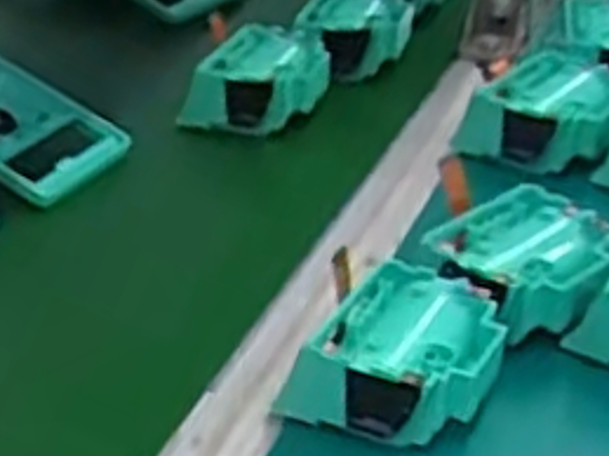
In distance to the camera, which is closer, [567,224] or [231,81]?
[567,224]

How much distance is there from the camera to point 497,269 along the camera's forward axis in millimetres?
584

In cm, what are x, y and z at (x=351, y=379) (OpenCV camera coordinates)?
(1.8, 5.8, 51.5)

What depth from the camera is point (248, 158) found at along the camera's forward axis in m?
0.794

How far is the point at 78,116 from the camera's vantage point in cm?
77.4

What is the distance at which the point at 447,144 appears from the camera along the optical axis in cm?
73.7

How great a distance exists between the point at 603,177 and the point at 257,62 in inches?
8.31

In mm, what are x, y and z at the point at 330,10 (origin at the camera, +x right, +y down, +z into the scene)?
(17, -139, 853)

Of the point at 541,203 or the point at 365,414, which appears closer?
the point at 365,414

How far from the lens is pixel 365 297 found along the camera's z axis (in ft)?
1.818

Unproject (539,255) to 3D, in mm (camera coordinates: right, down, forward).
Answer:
(102, 12, 594)

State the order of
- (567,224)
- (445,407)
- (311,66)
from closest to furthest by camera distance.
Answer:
(445,407), (567,224), (311,66)

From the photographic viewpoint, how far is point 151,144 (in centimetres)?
78.9

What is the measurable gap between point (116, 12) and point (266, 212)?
0.253m

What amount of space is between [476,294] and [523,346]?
0.041 m

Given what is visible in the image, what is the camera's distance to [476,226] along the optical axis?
0.602 metres

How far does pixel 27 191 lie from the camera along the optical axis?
0.722 meters

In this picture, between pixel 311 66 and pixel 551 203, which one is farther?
pixel 311 66

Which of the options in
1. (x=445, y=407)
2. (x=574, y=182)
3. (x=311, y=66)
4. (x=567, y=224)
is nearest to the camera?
(x=445, y=407)

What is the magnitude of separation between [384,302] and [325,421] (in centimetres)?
5.5

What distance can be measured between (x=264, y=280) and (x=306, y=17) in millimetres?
170

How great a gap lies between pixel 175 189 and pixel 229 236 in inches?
1.78

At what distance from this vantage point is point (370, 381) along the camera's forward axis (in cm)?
51.4
